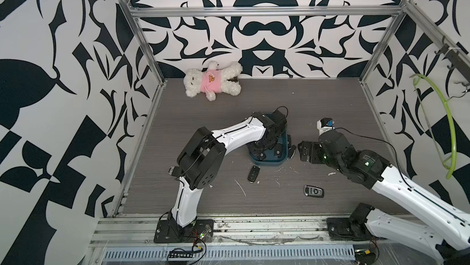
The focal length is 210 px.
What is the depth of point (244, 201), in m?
0.827
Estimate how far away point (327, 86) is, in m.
1.245
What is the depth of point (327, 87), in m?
1.258
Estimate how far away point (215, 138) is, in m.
0.531
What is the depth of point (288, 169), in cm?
90.1
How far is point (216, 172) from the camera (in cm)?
52.7
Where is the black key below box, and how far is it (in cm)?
(253, 172), 87.3 cm
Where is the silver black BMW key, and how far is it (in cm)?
(312, 191), 82.7 cm
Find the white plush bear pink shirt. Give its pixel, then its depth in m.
(211, 81), 1.103 m
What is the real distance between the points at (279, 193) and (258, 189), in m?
0.082
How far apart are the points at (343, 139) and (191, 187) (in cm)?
40.4
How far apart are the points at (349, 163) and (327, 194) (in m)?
0.349
